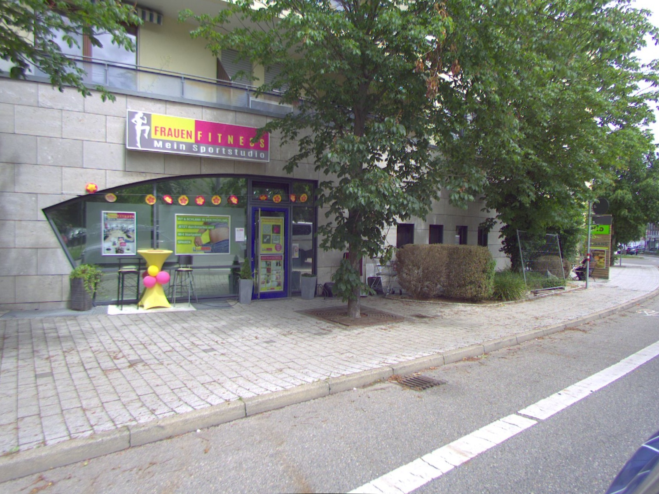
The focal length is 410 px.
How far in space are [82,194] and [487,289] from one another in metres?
9.39

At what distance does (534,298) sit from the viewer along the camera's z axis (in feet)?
38.4

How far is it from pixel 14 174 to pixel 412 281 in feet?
28.9

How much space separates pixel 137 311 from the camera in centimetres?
781

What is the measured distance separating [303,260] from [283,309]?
84.7 inches

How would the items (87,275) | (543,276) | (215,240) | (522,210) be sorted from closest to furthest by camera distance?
1. (87,275)
2. (215,240)
3. (522,210)
4. (543,276)

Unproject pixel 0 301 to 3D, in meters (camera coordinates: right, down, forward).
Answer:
(-6.10, 0.98, 7.55)

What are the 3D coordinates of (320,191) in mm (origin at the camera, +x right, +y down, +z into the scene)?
(-193, -1136, 8689)

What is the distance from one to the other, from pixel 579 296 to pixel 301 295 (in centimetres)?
832

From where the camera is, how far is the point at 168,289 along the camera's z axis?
8.90 meters

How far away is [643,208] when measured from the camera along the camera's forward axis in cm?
2908

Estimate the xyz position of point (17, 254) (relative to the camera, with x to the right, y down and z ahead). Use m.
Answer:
(-5.83, 0.13, 7.61)

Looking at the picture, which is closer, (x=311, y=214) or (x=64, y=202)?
(x=64, y=202)

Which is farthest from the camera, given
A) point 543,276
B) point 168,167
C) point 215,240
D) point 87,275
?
point 543,276

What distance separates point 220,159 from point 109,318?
12.9ft

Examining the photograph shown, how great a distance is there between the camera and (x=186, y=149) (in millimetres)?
8587

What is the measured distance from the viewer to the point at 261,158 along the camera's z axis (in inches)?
368

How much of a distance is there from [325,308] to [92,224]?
5068mm

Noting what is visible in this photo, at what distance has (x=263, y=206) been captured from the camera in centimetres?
985

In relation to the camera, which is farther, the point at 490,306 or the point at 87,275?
the point at 490,306

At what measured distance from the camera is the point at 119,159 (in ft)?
27.1

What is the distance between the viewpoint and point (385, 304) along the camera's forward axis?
964 cm

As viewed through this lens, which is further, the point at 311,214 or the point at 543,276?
the point at 543,276
